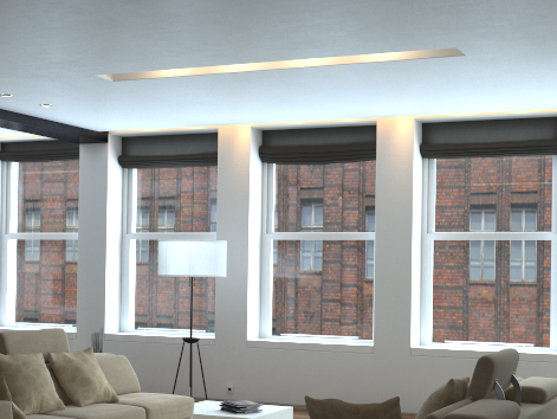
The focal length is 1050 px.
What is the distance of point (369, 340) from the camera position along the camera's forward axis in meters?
11.1

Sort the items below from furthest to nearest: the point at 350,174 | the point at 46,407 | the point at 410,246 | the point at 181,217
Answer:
1. the point at 181,217
2. the point at 350,174
3. the point at 410,246
4. the point at 46,407

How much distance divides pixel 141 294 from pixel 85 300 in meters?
0.65

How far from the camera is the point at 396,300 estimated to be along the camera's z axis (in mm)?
10704

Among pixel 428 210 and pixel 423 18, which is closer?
pixel 423 18

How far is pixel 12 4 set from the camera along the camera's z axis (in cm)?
636

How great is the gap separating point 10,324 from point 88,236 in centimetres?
179

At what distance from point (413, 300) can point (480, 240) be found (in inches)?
36.0

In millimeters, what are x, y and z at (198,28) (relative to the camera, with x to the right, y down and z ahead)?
(-529, -1181, 6939)

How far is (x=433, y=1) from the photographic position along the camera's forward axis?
20.3 ft

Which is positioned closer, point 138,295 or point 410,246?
point 410,246

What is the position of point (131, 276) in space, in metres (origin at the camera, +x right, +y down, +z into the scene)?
(-1.74, 0.79, 12.38)

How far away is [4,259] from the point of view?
13.1 metres

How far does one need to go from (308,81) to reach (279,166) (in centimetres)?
306

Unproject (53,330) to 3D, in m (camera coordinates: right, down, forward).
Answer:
(-1.74, 0.94, 8.07)

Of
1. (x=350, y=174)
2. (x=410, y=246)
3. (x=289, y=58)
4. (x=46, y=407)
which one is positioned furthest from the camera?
(x=350, y=174)

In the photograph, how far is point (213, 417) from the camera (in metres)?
8.86

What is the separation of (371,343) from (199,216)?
254 centimetres

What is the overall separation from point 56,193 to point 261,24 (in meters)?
6.77

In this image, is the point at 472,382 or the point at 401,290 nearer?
the point at 472,382

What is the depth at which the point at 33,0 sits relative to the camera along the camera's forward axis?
6.27 meters

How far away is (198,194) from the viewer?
12.1 meters

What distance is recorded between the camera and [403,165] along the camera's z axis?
35.3ft
